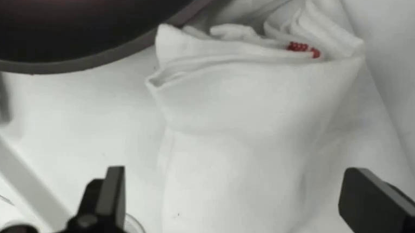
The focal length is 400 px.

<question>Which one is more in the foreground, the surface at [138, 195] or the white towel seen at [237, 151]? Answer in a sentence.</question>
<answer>Of the white towel seen at [237, 151] and the surface at [138, 195], the one nearer the lens is the white towel seen at [237, 151].</answer>
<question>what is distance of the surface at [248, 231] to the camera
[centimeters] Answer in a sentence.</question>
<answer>The surface at [248, 231] has a depth from the camera of 23.9 cm.</answer>
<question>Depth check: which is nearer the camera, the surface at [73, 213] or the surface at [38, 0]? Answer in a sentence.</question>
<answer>Looking at the surface at [73, 213] and the surface at [38, 0], what sits nearer the lens is the surface at [38, 0].</answer>
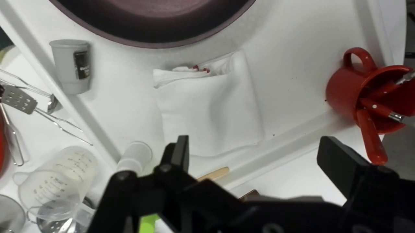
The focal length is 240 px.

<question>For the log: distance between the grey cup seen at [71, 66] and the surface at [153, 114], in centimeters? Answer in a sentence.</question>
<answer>The distance separating the grey cup seen at [71, 66] and the surface at [153, 114] is roughly 13.0 cm.</answer>
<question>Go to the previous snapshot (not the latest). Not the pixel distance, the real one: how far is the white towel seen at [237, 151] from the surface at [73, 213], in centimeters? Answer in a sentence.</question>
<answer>The white towel seen at [237, 151] and the surface at [73, 213] sit about 17.1 cm from each other.</answer>
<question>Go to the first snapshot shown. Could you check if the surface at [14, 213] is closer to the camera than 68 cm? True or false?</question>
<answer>true</answer>
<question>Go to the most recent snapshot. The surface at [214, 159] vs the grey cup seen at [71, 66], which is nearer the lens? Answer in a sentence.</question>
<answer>When the surface at [214, 159] and the grey cup seen at [71, 66] are compared by distance to the camera, the closer is the grey cup seen at [71, 66].</answer>
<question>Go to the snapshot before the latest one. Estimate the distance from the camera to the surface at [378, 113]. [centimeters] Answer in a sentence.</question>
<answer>Measured from the camera, the surface at [378, 113] is 23.3 cm away.</answer>
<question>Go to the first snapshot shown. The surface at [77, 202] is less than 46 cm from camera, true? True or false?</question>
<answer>true</answer>
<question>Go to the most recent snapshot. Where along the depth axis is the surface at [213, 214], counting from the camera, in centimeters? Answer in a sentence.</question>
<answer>The surface at [213, 214] appears at a camera distance of 8.3 cm.</answer>
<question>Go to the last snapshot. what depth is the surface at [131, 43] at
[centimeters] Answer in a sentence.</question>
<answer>Measured from the camera, the surface at [131, 43] is 30.2 cm away.</answer>
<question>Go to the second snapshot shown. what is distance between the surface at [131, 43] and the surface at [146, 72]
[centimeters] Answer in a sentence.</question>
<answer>The surface at [131, 43] and the surface at [146, 72] sit about 6.1 cm from each other.</answer>
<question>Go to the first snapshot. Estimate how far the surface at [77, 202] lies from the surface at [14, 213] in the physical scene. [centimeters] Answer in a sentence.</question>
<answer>The direct distance between the surface at [14, 213] and the surface at [77, 202] works out to 7.0 cm.</answer>
